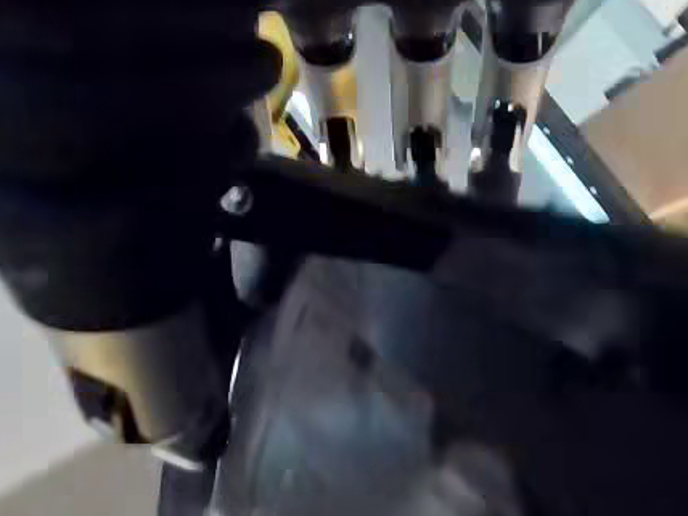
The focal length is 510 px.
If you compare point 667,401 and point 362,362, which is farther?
point 362,362

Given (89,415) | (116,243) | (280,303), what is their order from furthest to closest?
(280,303) > (89,415) > (116,243)

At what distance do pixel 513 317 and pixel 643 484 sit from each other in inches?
1.18

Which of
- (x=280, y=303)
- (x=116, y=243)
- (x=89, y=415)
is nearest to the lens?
(x=116, y=243)

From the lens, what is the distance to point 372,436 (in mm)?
103

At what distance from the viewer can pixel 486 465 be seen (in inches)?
3.39

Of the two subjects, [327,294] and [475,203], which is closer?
[475,203]

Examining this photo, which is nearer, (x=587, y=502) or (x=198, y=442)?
(x=587, y=502)

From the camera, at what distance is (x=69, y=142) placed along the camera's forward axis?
6.0 cm

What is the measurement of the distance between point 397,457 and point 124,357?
0.055m

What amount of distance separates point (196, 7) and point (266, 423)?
0.309ft

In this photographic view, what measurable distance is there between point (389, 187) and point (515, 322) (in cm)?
3.0

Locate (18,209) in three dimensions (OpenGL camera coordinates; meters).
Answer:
(-0.039, 0.006, -0.063)

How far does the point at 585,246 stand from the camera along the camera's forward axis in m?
0.071

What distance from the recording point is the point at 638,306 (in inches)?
2.78

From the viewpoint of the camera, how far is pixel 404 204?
0.243ft

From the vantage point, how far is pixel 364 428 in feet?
0.340

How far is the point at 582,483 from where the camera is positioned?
7.6cm

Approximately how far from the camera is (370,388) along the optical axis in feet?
0.336

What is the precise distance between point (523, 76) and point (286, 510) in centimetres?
11.9

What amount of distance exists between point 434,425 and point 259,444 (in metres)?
0.051

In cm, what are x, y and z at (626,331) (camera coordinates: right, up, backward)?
(4.1, -1.1, -7.2)

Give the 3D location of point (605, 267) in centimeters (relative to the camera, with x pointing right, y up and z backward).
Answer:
(3.7, -0.1, -7.1)
